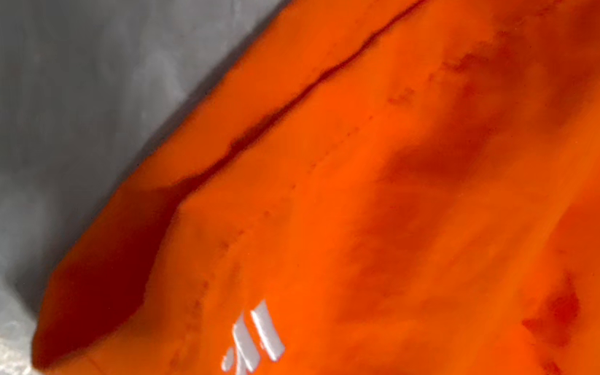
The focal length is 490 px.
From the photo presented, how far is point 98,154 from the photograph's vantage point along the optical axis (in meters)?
0.10

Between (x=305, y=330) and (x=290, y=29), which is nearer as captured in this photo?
(x=290, y=29)

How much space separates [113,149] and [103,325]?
0.04m

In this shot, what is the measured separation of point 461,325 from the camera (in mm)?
203

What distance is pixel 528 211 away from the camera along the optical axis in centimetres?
20.0

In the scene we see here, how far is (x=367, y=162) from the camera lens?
0.16 meters

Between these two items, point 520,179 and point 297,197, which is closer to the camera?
point 297,197

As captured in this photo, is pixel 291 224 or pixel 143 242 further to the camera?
pixel 291 224

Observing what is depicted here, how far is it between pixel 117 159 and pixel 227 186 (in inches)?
1.16

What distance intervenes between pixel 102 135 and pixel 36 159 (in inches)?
0.59

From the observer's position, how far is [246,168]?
0.12m

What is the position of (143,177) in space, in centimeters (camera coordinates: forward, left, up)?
(10.8, 3.6, 0.2)

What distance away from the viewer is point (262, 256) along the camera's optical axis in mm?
136

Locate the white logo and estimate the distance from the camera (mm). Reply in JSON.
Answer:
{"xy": [251, 353], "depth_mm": 146}

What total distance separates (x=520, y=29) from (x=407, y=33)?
45 millimetres

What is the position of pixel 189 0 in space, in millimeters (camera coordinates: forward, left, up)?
(102, 24, 38)

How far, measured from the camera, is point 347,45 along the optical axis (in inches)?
5.51

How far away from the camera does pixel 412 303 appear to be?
19.0cm
